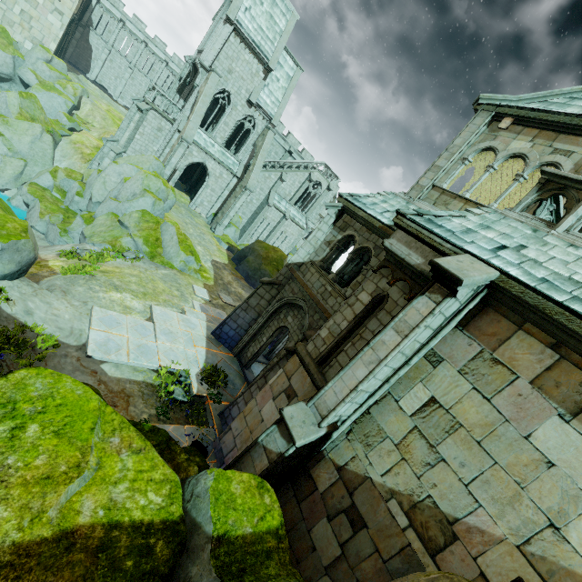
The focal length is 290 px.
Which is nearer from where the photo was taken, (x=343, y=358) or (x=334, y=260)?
(x=343, y=358)

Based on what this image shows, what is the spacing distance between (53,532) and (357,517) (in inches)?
204

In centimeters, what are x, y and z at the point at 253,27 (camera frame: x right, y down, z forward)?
(-332, -2315, 2559)

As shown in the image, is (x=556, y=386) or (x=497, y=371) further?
(x=497, y=371)

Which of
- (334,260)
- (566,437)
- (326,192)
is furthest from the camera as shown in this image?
(326,192)

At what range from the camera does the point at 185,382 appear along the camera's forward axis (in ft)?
33.4

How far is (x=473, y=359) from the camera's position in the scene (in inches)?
206

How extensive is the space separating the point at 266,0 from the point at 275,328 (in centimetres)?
3058

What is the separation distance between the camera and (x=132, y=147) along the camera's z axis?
27.3m

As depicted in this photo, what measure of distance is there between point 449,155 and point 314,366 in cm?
920

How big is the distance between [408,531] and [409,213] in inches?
247

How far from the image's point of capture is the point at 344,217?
38.6 ft

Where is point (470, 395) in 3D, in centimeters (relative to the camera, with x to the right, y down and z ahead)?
(314, 182, 509)

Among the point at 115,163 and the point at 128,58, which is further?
the point at 128,58

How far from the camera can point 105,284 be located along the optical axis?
11.8 meters

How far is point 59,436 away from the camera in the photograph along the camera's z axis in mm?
2719

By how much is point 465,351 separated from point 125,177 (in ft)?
80.7

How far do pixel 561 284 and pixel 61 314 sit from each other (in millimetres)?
12402

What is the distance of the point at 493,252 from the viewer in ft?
18.2

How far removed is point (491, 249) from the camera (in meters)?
5.61

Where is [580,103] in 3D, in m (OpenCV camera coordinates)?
(9.33, -6.05, 9.38)

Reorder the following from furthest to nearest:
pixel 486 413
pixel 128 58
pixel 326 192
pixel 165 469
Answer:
1. pixel 128 58
2. pixel 326 192
3. pixel 486 413
4. pixel 165 469

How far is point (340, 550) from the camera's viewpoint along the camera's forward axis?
5562 mm
